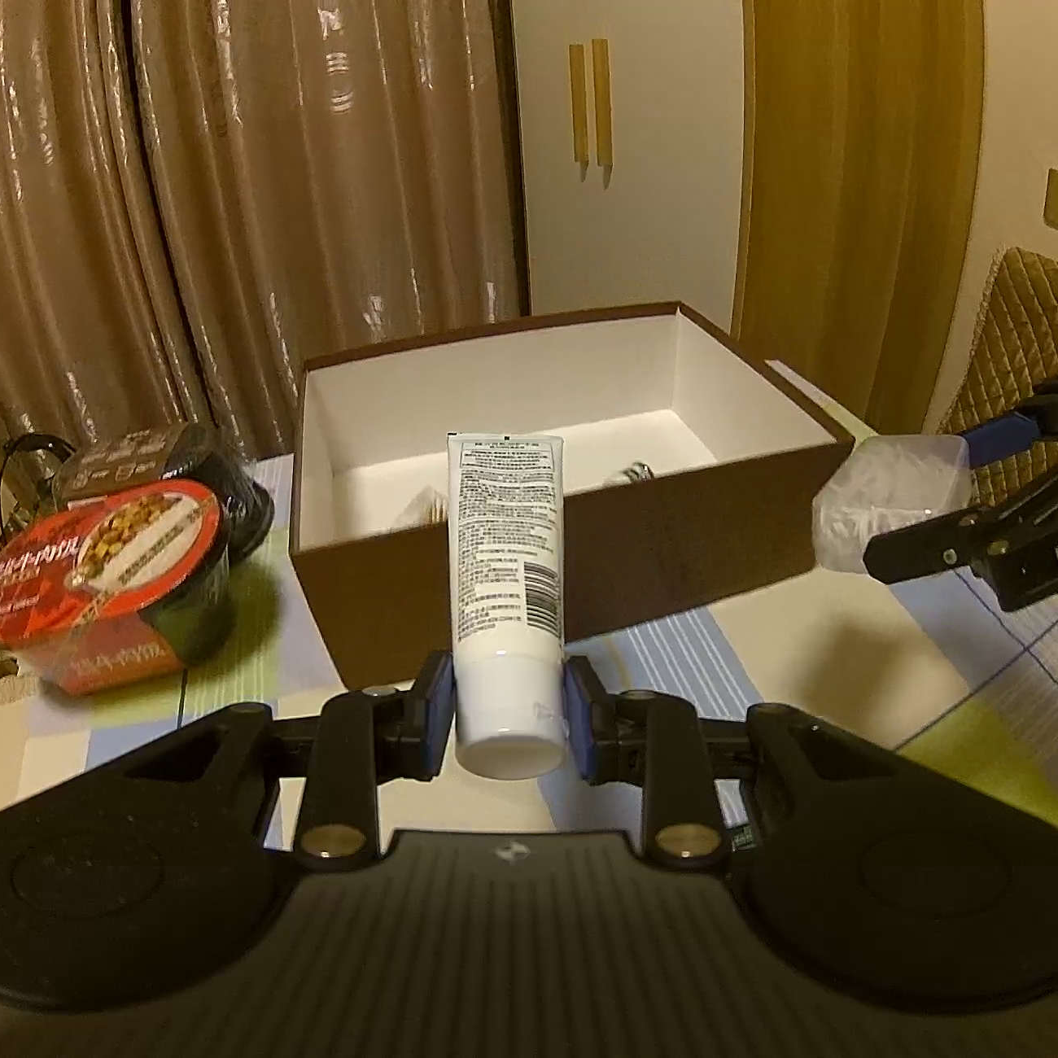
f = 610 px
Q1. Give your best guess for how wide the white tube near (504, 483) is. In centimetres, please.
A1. roughly 2.9 cm

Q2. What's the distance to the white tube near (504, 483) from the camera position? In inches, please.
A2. Roughly 7.7 in from the viewpoint.

